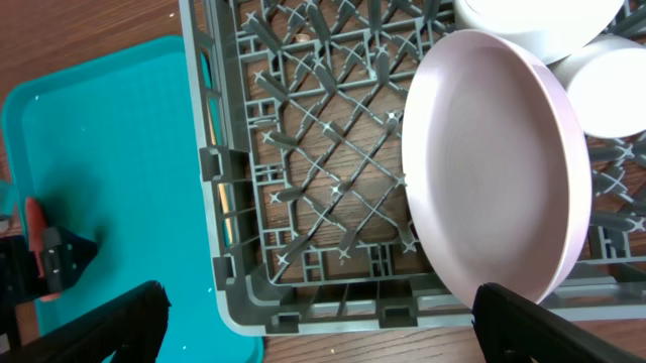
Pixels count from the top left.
To line up with the pale pink bowl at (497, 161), the gripper must shift right.
The remaining forward travel before the fingers are even with the pale pink bowl is 130 millimetres.
